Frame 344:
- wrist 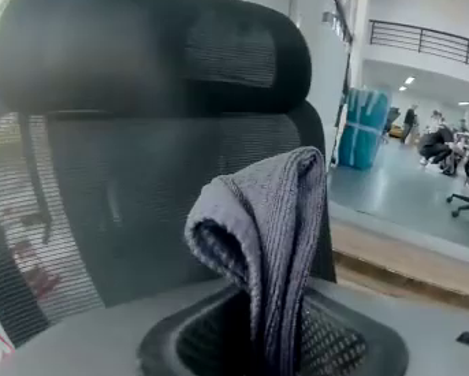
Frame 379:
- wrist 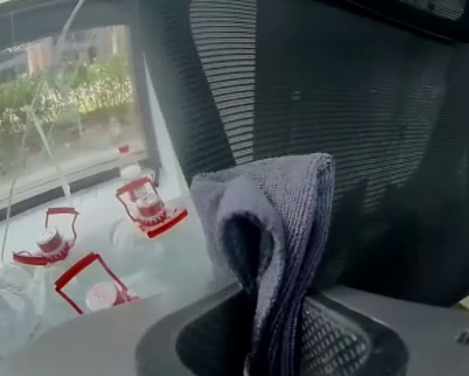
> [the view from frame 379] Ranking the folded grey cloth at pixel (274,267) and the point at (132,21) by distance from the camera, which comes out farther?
The point at (132,21)
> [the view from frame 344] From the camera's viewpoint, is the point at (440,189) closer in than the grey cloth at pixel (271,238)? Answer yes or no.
No
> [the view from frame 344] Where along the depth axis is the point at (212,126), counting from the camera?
27.9 cm
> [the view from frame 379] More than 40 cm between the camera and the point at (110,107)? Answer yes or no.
Yes
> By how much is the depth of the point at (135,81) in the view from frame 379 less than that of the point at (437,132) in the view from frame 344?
141.2 cm
